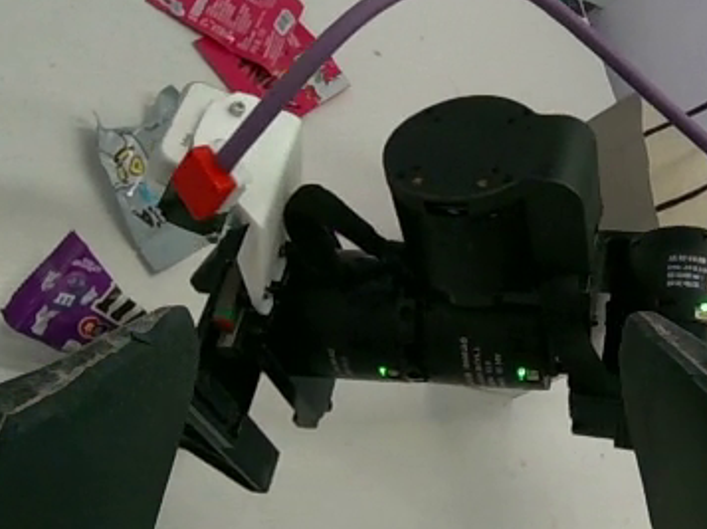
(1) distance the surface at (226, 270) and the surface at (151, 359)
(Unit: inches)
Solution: About 7 inches.
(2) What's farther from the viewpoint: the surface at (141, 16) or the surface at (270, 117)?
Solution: The surface at (141, 16).
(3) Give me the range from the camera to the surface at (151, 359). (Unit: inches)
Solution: About 5 inches.
